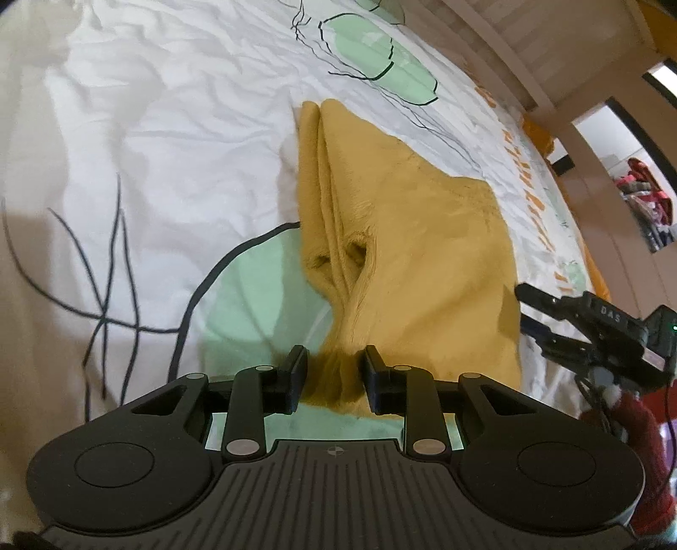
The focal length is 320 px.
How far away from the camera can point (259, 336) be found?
0.417 feet

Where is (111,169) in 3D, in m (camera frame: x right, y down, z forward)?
(-0.100, -0.050, 0.108)

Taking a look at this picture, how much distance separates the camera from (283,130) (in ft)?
0.637

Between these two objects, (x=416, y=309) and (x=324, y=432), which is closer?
(x=324, y=432)

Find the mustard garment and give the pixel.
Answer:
[406,237]

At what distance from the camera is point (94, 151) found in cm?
10.4

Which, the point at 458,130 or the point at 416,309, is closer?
the point at 416,309

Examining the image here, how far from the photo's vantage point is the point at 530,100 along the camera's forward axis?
0.990m

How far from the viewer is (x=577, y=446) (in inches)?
1.90

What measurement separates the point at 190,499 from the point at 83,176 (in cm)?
12.9

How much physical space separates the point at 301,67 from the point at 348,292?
24.9 cm

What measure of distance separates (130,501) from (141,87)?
201mm

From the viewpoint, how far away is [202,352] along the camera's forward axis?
0.110m

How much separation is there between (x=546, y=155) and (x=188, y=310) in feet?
4.484

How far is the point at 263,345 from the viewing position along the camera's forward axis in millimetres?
127

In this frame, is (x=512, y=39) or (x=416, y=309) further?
(x=512, y=39)

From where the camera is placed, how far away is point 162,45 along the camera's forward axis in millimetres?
155

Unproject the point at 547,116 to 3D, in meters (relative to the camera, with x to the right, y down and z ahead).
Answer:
(0.928, -0.724, 0.997)
